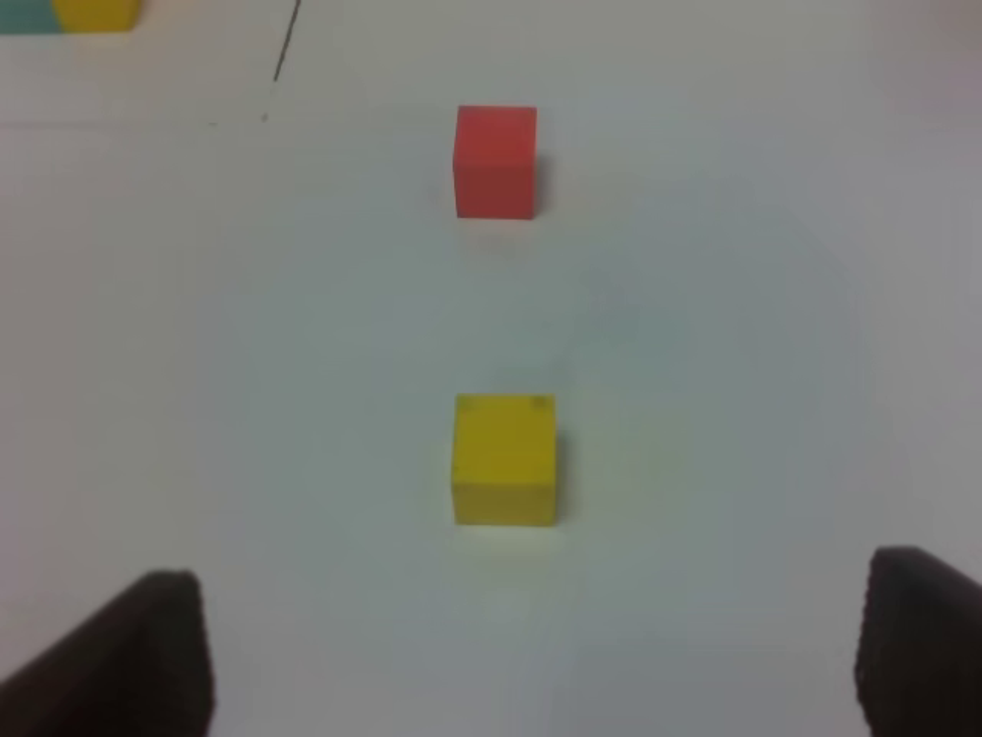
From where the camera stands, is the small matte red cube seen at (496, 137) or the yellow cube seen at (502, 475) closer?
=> yellow cube
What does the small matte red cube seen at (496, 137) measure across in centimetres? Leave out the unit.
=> 3.8
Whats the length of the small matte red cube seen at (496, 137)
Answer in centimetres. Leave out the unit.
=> 5.4
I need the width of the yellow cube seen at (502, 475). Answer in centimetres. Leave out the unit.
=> 3.9
